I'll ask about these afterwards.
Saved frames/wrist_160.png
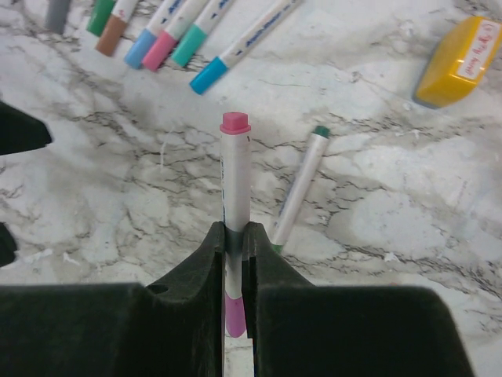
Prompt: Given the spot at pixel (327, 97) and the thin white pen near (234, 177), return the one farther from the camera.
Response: spot at pixel (327, 97)

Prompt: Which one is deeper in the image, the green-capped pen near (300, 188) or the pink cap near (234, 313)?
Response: green-capped pen

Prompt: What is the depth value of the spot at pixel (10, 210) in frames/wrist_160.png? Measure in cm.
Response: 28.7

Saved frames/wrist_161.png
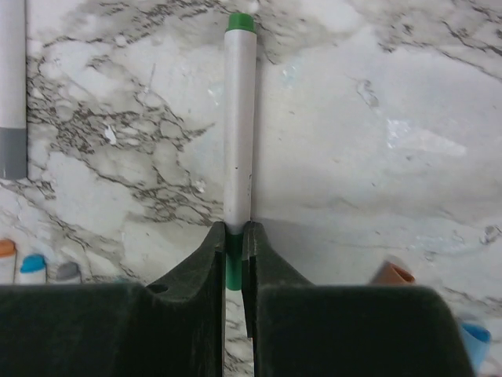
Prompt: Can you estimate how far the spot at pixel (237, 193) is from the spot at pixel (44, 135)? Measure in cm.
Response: 12.0

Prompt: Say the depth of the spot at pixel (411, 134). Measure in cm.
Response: 12.7

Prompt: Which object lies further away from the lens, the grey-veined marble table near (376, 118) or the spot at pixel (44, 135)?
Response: spot at pixel (44, 135)

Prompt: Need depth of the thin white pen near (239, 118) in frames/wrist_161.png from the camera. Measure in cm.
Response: 13.2

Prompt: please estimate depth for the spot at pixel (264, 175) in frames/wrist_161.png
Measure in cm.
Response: 14.7

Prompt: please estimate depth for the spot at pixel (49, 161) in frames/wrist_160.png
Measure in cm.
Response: 27.3

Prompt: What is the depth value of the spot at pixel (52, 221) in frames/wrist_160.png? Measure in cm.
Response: 27.9

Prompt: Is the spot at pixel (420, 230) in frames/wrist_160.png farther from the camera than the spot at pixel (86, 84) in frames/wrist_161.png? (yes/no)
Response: Yes

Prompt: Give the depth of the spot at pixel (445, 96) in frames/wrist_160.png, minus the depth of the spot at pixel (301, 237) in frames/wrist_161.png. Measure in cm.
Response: 3.2

